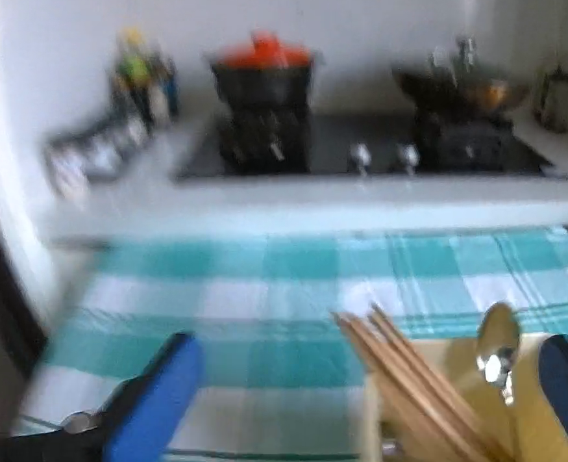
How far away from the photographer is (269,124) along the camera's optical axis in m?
0.792

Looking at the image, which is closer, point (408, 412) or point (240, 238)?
point (408, 412)

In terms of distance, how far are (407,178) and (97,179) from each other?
574 millimetres

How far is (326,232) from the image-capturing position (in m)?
0.605

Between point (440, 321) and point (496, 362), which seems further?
point (440, 321)

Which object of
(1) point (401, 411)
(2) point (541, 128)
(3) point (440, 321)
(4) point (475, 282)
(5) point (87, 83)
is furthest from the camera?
(2) point (541, 128)

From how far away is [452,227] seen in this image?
1.941 ft

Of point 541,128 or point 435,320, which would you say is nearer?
point 435,320

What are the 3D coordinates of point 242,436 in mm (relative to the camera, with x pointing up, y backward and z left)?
(-189, -339, 46)

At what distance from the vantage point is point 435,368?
0.260 m

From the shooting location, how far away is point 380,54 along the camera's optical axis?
99.5 centimetres

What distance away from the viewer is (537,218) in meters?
0.579

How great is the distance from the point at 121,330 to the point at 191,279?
4.95 inches

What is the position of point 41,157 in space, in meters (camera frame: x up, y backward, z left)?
(0.125, -0.627, 0.451)

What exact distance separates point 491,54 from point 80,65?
42.12 inches

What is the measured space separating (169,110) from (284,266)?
2.144 feet

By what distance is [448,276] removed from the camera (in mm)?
512

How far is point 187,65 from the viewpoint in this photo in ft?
3.359

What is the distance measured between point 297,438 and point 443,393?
0.154 m

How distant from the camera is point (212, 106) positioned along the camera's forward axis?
3.549ft

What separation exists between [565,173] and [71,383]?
2.940ft

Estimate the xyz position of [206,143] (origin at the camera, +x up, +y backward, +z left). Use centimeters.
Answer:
(18.3, -83.4, 17.0)

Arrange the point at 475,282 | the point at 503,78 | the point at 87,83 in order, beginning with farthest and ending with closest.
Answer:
the point at 87,83, the point at 503,78, the point at 475,282
